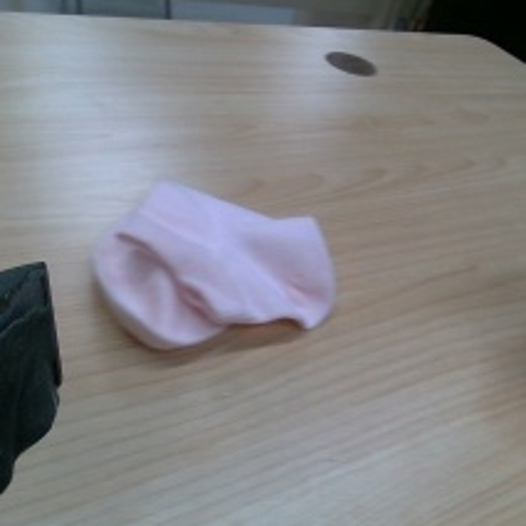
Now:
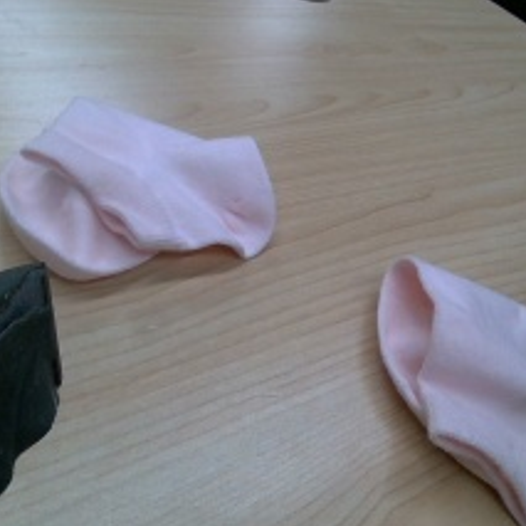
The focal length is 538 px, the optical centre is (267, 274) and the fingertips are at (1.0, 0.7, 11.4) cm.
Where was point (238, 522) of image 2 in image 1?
out of view
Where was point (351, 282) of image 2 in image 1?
[404, 352]
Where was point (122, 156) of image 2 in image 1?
[199, 236]
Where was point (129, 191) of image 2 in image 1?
[206, 269]
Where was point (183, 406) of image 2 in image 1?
[257, 467]
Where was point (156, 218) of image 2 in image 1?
[230, 294]
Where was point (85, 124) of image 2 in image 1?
[166, 207]
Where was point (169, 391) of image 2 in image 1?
[243, 453]
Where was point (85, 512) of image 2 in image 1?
out of view
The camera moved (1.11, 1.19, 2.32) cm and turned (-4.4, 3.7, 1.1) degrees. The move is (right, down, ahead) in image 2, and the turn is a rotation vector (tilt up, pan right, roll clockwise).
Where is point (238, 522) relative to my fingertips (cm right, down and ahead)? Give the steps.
In image 1: out of view, so can't triangulate
Estimated depth ≈ 14.5 cm
Right of the camera = (x − centre x) × depth / focal length = (238 − 267) × 14.5 / 538 = -0.8 cm
Down from the camera = (y − centre y) × depth / focal length = (522 − 274) × 14.5 / 538 = 6.7 cm
From the fingertips = (right, down, depth) − fingertips = (-0.8, 6.7, 14.5) − (1.0, 0.7, 11.4) = (-1.8, 6.0, 3.1) cm
Between the fingers? no
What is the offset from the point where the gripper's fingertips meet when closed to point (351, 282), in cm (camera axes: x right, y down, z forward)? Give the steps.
In image 1: (404, 352)
Lens distortion: small
With the camera's turn undone = (404, 352) rotated by (4.4, -3.7, -1.1) degrees = (368, 307)
Parallax in y = 307 − 282 = 25 px
Pixels from centre = 307 − 274 = 33 px
Depth = (focal length × move down − pixels from centre × move ahead) / parallax = (538 × 1.19 − 33 × 2.32) / 25 = (640.22 − 76.56) / 25 = 563.66 / 25 = 22.5 cm
Right of the camera = (x − centre x) × depth / focal length = (351 − 267) × 22.5 / 538 = 3.5 cm
Down from the camera = (y − centre y) × depth / focal length = (282 − 274) × 22.5 / 538 = 0.3 cm
From the fingertips = (right, down, depth) − fingertips = (3.5, 0.3, 22.5) − (1.0, 0.7, 11.4) = (2.5, -0.4, 11.1) cm
Between the fingers? no
